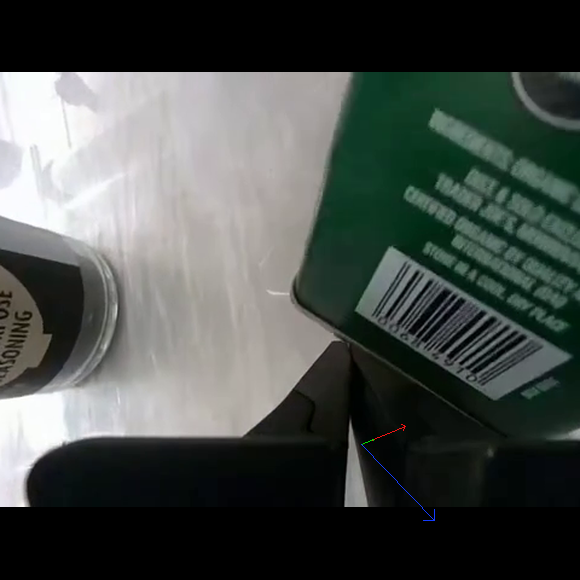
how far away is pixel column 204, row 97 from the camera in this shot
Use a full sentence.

The depth of pixel column 204, row 97 is 14.9 cm.

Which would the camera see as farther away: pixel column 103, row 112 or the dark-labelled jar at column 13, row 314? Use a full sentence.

Between pixel column 103, row 112 and the dark-labelled jar at column 13, row 314, the greater distance from the camera belongs to pixel column 103, row 112.

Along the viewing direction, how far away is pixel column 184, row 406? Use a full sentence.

The range from the camera to pixel column 184, row 406 is 13.3 cm.

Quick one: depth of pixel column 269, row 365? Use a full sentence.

Pixel column 269, row 365 has a depth from the camera of 12.4 cm.

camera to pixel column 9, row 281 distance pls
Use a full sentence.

Along the camera's viewing axis, pixel column 9, row 281 is 11.9 cm out.

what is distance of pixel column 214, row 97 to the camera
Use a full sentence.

The distance from the camera to pixel column 214, row 97 is 14.7 cm.

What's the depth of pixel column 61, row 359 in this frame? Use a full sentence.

Judging by eye, pixel column 61, row 359 is 13.6 cm from the camera.

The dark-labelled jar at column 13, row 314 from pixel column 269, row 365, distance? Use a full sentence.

The vector from the dark-labelled jar at column 13, row 314 to pixel column 269, row 365 has a length of 7.6 cm.

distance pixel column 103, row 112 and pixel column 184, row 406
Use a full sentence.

The distance of pixel column 103, row 112 from pixel column 184, row 406 is about 12.6 cm.

